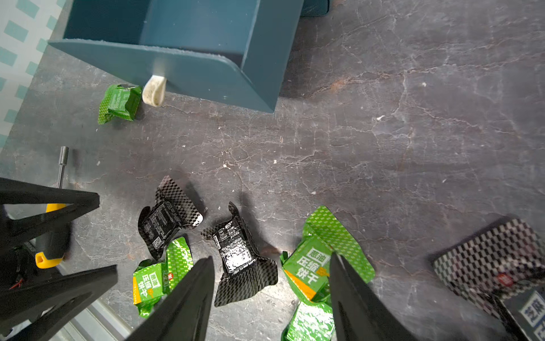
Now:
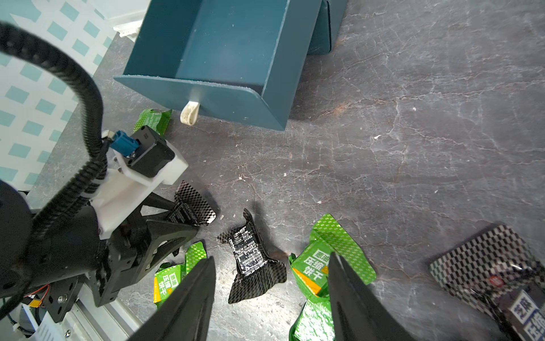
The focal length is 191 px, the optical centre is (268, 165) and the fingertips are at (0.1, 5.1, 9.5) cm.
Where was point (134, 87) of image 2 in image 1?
[80, 55]
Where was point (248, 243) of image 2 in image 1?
[235, 240]
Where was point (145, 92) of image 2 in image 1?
[95, 62]
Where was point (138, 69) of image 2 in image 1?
[82, 31]
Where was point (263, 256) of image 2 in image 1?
[252, 254]
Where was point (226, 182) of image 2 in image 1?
[209, 170]
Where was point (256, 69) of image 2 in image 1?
[237, 34]
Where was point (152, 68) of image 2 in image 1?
[101, 30]
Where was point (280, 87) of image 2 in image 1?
[266, 57]
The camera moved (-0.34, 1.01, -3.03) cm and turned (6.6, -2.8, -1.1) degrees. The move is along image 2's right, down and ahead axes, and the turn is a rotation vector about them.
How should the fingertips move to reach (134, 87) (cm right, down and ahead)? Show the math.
Same point in image 1: (80, 55)
Lens distortion: small
Corrected for the turn = (80, 55) rotated by (-6.6, 2.8, 1.1) degrees = (109, 83)
Disparity in x = 109 - 134 = -25 px
Pixels from centre = 109 - 268 = -159 px
Depth = (focal length * move right - pixels from centre * move ahead) / disparity = (191 * (-0.34) - (-159) * (-3.03)) / (-25) = (-64.94 - 481.77) / (-25) = -546.71 / (-25) = 21.9 cm
Right of the camera ~ -15.3 cm
Down from the camera ~ -8.3 cm
Offset = (right, down, depth) - fingertips = (-15.3, -8.3, 21.9) - (0.1, 5.1, 9.5) = (-15.4, -13.4, 12.4) cm
Would closing now pinch that exact spot? no
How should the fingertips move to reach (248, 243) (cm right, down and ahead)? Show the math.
Same point in image 1: (235, 240)
Lens distortion: small
Corrected for the turn = (235, 240) rotated by (-6.6, 2.8, 1.1) degrees = (241, 265)
Disparity in y = 265 - 243 = 22 px
Pixels from centre = 265 - 165 = 100 px
Depth = (focal length * move down - pixels from centre * move ahead) / disparity = (191 * 1.01 - 100 * (-3.03)) / 22 = (192.91 - (-303)) / 22 = 495.91 / 22 = 22.5 cm
Right of the camera ~ -2.3 cm
Down from the camera ~ 8.6 cm
Offset = (right, down, depth) - fingertips = (-2.3, 8.6, 22.5) - (0.1, 5.1, 9.5) = (-2.4, 3.5, 13.0) cm
Would closing now pinch that exact spot? no
